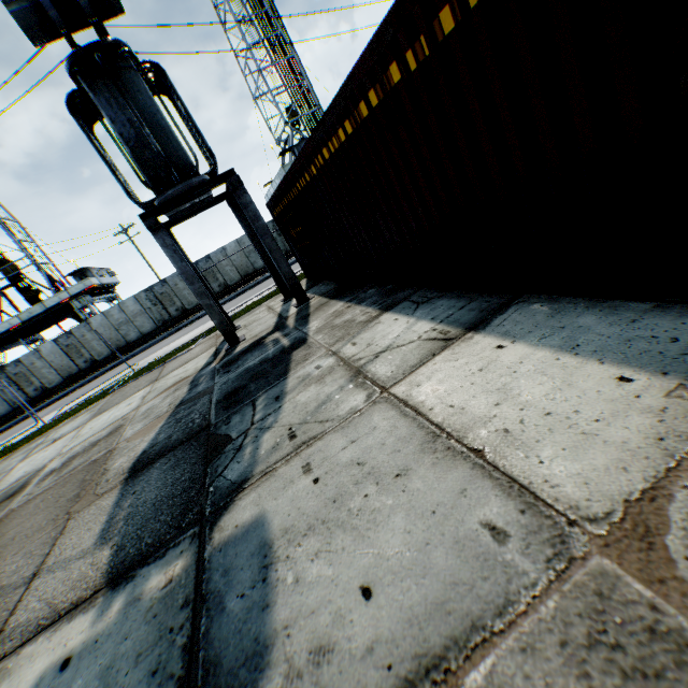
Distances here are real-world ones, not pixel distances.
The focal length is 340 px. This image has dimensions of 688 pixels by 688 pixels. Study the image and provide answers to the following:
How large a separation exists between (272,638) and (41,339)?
47.5 meters

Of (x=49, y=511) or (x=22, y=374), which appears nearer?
(x=49, y=511)

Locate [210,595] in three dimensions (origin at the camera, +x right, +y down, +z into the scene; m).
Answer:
(-0.87, 1.64, 2.24)

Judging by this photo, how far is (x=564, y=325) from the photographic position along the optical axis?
9.46 feet

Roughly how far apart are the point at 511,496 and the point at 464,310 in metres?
2.61

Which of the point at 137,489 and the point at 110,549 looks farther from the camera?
the point at 137,489

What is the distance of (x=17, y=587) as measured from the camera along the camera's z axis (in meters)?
3.55

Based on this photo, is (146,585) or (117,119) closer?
(146,585)

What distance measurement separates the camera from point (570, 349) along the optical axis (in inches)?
102

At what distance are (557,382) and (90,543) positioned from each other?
467 centimetres

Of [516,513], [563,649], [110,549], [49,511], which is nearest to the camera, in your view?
[563,649]

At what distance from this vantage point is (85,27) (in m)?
6.41

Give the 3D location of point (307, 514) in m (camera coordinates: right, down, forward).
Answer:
(-0.26, 1.21, 2.44)

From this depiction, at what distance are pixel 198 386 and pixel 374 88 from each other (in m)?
5.98

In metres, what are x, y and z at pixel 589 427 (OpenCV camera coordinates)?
(1.40, 0.47, 1.96)

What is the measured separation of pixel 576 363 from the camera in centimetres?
243

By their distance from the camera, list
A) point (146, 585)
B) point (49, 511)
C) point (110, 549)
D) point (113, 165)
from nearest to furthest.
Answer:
point (146, 585) < point (110, 549) < point (49, 511) < point (113, 165)

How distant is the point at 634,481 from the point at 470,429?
3.02ft

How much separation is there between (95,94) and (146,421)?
6767 mm

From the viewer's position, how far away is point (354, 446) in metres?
2.85

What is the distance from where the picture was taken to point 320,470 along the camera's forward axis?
9.18 feet

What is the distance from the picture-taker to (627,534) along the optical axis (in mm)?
1441

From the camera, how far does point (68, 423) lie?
11281 mm
